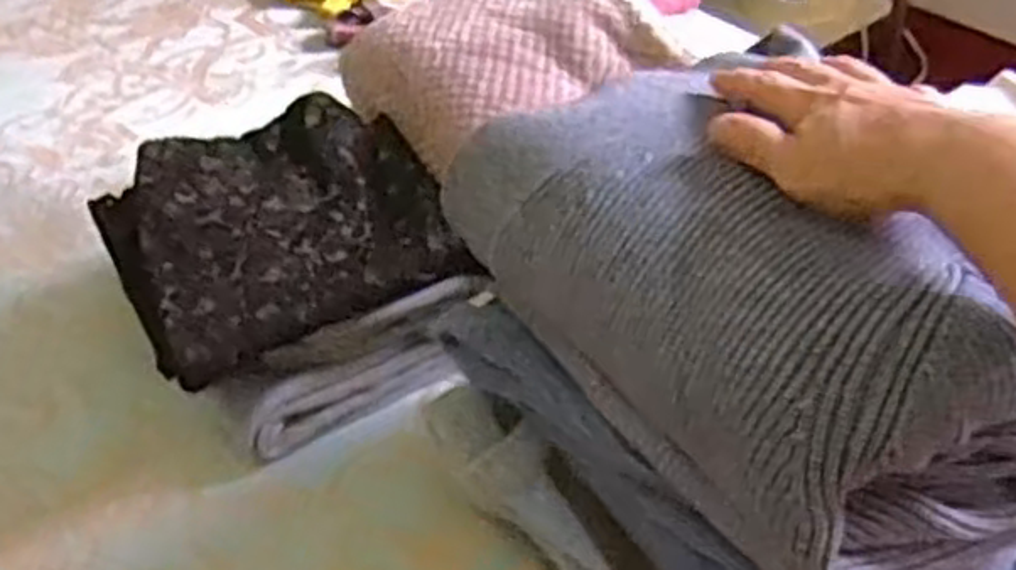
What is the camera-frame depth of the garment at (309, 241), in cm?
80.6
